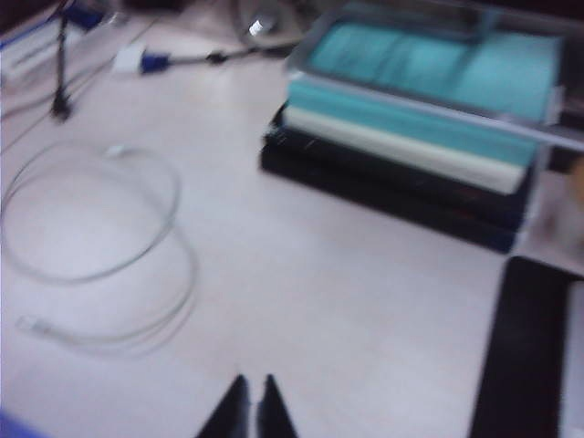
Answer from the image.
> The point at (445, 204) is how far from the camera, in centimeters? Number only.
42.7
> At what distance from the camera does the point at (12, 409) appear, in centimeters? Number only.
35.2
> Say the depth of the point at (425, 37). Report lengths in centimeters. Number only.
47.5
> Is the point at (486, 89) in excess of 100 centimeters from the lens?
no
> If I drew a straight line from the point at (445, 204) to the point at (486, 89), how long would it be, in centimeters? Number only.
12.2
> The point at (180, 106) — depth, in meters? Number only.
0.585
